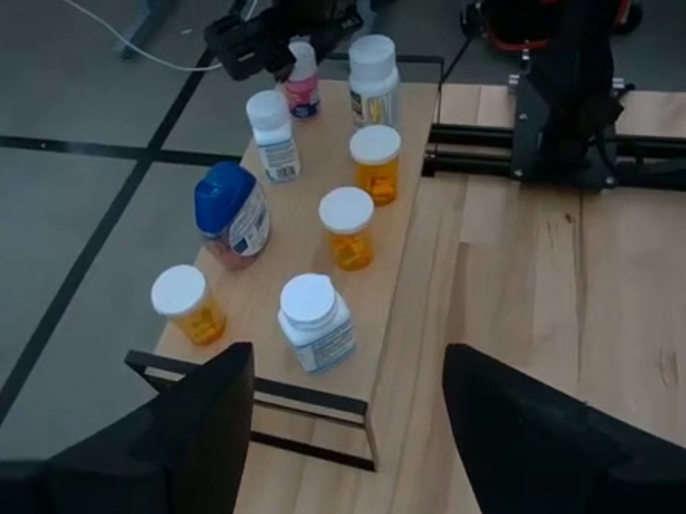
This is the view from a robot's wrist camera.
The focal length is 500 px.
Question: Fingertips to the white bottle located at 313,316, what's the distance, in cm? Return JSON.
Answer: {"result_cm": 23.3}

